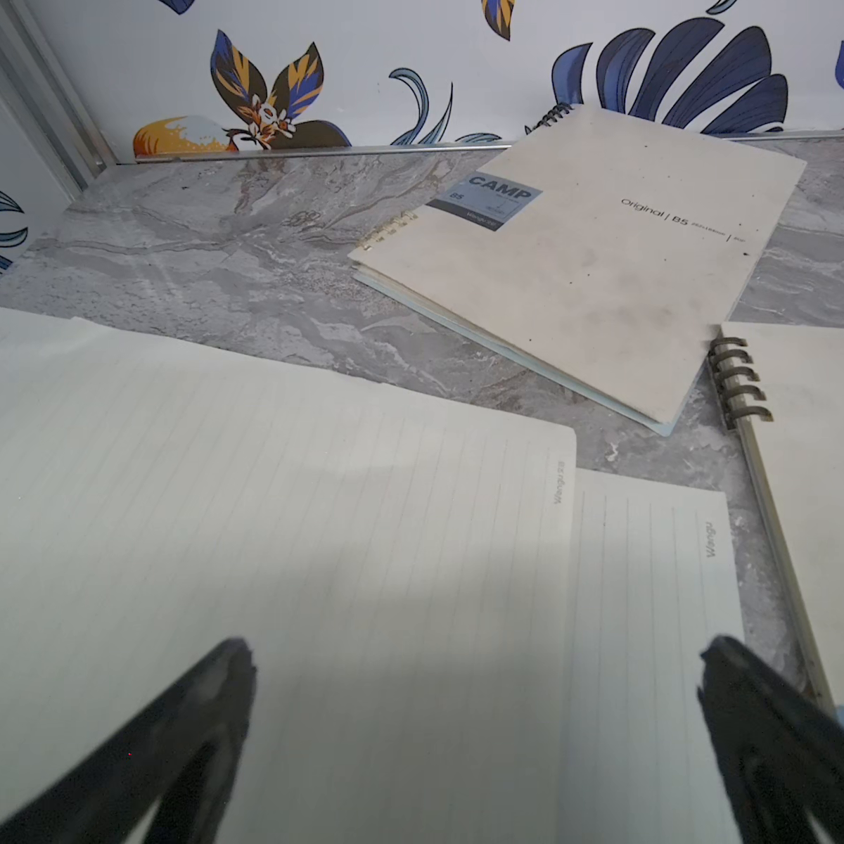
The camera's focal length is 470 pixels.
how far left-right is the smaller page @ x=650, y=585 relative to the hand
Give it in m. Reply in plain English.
The arm's lateral step to align the jaws with the smaller page @ x=650, y=585 is 0.056 m to the right.
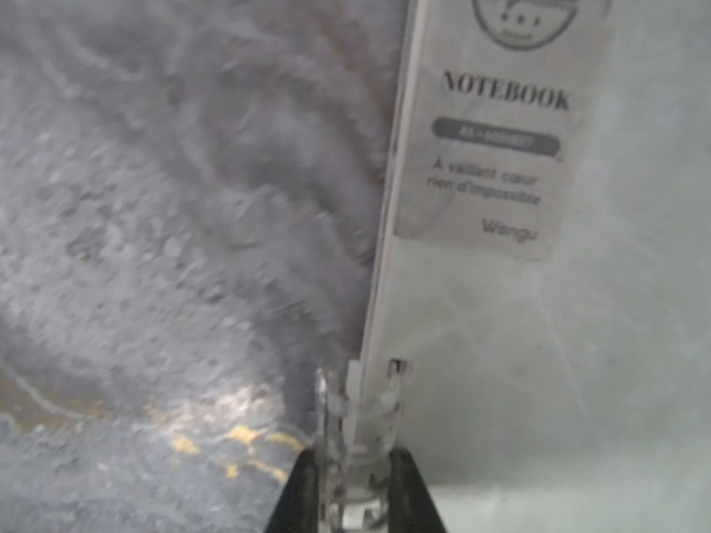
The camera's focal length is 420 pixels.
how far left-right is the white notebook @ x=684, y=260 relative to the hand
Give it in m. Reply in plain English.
The arm's lateral step to align the jaws with the white notebook @ x=684, y=260 is 0.064 m to the right.
